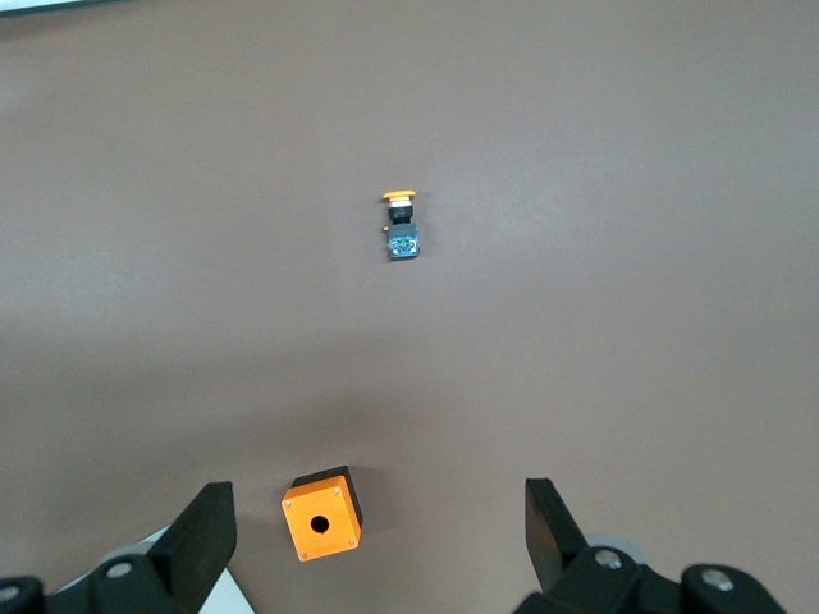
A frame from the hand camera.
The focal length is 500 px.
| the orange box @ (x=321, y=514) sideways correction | 9.0 centimeters to the left |
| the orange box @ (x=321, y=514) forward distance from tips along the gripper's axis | 37.9 centimeters |
